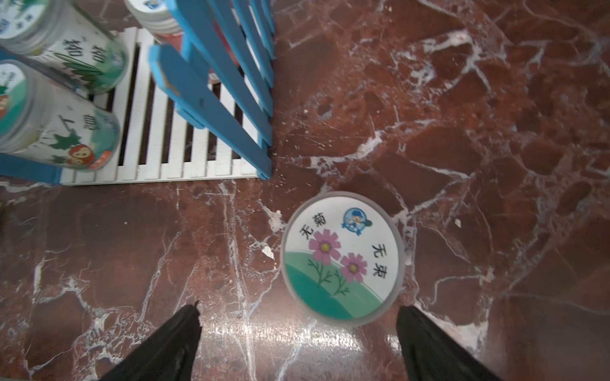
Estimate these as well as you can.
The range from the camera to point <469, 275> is 21 centimeters.
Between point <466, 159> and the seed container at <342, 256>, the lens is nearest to the seed container at <342, 256>.
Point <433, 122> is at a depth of 24 centimeters.
